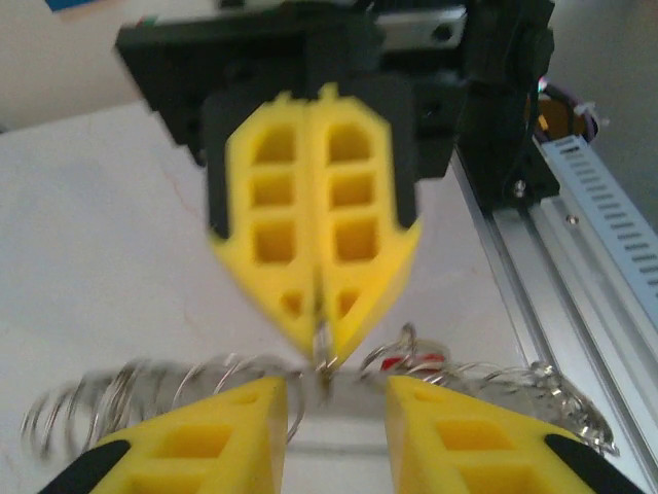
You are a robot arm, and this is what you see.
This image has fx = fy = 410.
* **the spot at pixel (199,419) depth:** 7.2 cm.
* **depth to the red tag at (391,363):** 29.5 cm.
* **which nearer the spot at pixel (351,412) or the spot at pixel (67,282):** The spot at pixel (351,412).
* **depth at the spot at pixel (295,77):** 10.5 cm.
* **sensor-to-spot at pixel (236,216) distance:** 9.5 cm.
* **distance camera to the spot at pixel (390,393):** 8.6 cm.
* **range to the spot at pixel (642,250):** 30.8 cm.
